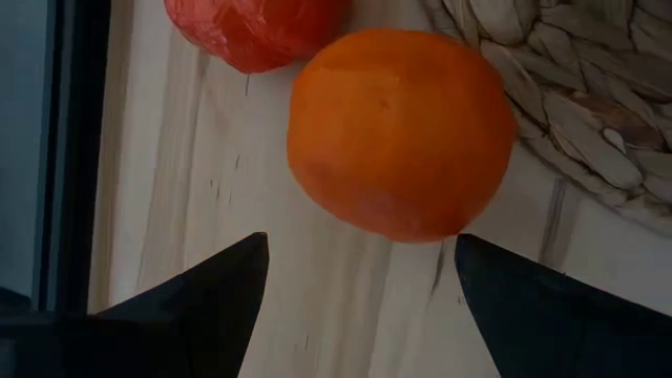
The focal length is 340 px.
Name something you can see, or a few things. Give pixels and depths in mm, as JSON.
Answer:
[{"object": "red-orange pepper", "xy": [253, 26], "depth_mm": 122}, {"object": "orange", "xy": [401, 130], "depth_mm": 90}]

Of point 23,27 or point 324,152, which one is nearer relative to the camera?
point 324,152

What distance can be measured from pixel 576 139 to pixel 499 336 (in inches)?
3.12

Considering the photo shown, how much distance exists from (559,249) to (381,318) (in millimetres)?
78

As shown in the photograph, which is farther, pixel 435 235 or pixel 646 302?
pixel 646 302

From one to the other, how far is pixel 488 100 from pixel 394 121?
0.030 m

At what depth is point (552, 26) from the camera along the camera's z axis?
11.8cm

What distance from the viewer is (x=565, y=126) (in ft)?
0.396

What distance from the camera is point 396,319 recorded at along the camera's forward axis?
0.151 meters

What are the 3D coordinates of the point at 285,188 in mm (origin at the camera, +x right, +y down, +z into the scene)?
(-25, -2, 160)

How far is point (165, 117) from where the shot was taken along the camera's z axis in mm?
174

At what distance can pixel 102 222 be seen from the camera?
191mm

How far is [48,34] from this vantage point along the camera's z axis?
17.5 centimetres

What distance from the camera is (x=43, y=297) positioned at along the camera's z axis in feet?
0.640

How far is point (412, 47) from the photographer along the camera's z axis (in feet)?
0.312

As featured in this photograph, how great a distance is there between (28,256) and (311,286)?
6.55 inches

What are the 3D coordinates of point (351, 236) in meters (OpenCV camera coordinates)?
(0.006, 0.020, 0.154)
